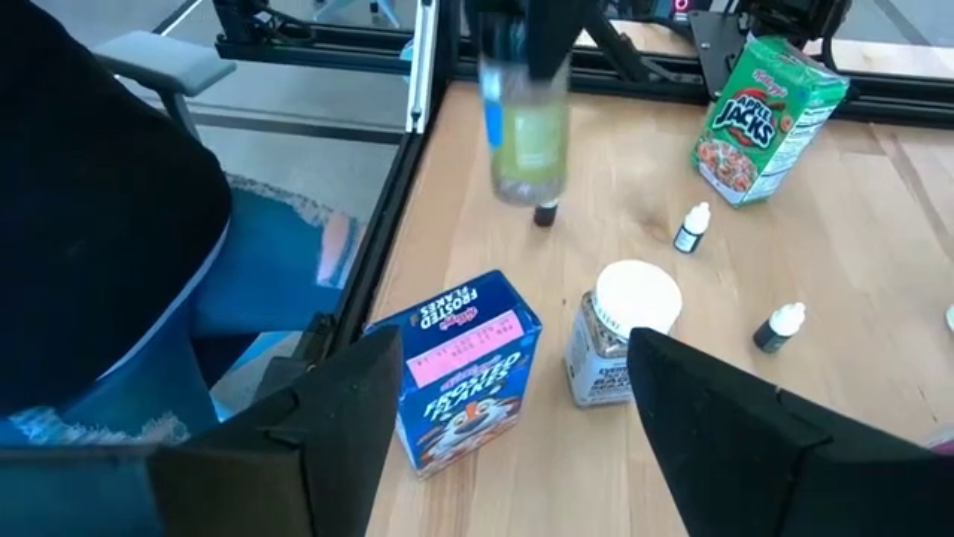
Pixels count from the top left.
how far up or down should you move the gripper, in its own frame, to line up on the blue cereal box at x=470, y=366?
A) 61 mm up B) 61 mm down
B) 61 mm down
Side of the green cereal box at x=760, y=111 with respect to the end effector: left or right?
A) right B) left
A) right
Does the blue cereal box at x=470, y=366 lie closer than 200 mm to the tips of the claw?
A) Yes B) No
A) Yes
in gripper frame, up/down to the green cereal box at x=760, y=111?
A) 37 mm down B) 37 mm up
B) 37 mm up
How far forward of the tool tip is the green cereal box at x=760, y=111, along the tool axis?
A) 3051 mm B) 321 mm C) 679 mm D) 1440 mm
B) 321 mm
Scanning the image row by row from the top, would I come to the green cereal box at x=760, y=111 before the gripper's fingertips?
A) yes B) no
A) yes
